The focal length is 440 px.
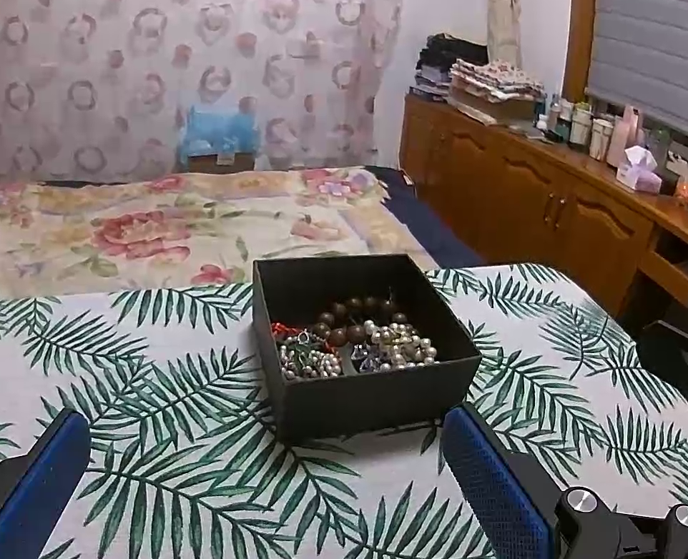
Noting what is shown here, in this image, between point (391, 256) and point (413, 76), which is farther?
point (413, 76)

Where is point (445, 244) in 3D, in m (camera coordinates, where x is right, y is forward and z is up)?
(0.283, 1.200, 0.095)

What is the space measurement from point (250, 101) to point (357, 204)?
979 mm

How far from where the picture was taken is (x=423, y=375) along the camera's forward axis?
256mm

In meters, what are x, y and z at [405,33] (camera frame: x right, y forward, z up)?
(0.366, 2.038, 1.273)

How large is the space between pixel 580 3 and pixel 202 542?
2.20 meters

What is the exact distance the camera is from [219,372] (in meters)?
0.30

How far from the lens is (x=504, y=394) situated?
319 mm

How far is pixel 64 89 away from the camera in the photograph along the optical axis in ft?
5.17

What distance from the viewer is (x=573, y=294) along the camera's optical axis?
1.517 ft

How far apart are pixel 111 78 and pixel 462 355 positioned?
79.19 inches

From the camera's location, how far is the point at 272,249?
3.455 ft

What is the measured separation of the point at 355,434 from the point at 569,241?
53.35 inches

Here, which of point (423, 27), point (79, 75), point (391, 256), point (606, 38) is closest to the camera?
point (391, 256)

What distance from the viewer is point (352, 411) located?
25.6 centimetres

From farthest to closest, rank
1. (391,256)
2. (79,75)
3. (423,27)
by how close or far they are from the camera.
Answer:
(423,27) → (79,75) → (391,256)

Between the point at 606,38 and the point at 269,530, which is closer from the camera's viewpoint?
the point at 269,530

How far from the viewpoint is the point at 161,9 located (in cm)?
158.5

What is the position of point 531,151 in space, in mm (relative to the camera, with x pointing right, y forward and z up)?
(709, 1481, 464)

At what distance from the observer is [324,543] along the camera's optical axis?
0.673 feet

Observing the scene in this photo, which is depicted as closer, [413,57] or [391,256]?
[391,256]

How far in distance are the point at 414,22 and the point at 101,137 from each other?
1684mm

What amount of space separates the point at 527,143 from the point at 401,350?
1474mm
